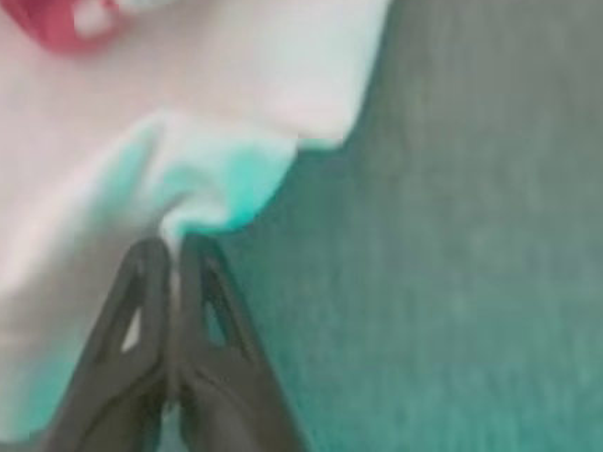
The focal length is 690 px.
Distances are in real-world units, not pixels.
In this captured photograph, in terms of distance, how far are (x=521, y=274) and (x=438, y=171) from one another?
0.02 meters

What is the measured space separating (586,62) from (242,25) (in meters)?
0.05

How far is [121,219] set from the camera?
0.10 meters

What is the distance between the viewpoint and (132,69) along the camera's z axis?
11.5 centimetres

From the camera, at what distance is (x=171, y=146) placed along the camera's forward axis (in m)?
0.10

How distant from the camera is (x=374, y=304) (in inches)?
4.07

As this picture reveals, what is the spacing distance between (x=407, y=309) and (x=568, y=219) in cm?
2.4

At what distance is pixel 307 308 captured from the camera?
4.13 inches

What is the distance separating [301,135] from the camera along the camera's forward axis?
0.11 meters

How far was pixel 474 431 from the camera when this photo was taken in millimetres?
99

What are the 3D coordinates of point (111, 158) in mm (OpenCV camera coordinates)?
(-28, -10, 99)

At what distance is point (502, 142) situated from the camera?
0.10 metres

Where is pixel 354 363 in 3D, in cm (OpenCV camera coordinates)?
(0.7, 2.0, 10.3)

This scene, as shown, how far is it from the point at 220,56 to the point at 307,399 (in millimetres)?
56

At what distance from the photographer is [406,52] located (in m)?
0.11

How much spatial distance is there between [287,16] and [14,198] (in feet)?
0.18

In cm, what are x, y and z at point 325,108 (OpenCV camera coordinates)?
(0.3, -1.8, 10.6)

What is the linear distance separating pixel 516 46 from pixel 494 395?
5.0 cm
